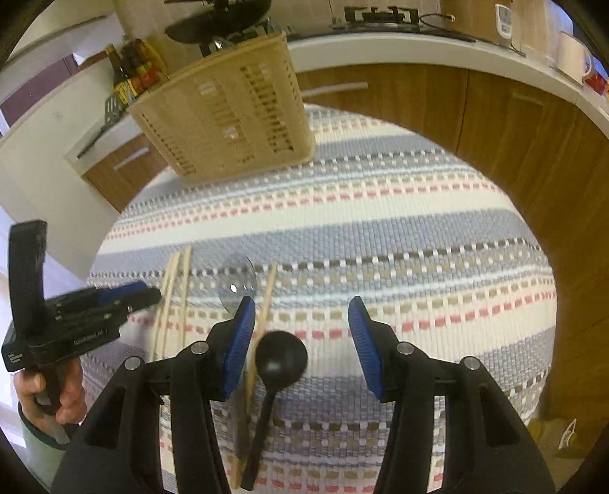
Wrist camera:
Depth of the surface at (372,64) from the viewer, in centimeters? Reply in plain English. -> The distance between the lens and the surface at (372,64) is 30.2 centimeters.
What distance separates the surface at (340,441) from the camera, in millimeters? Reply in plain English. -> The range from the camera to the surface at (340,441) is 117 millimeters.
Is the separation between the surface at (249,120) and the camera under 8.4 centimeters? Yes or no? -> no
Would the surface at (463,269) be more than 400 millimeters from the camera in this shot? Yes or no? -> no
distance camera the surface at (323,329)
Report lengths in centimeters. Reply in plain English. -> The depth of the surface at (323,329) is 16.2 centimeters.
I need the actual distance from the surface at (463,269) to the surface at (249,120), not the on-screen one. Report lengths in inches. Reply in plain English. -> A straight line from the surface at (463,269) to the surface at (249,120) would be 9.3 inches long.
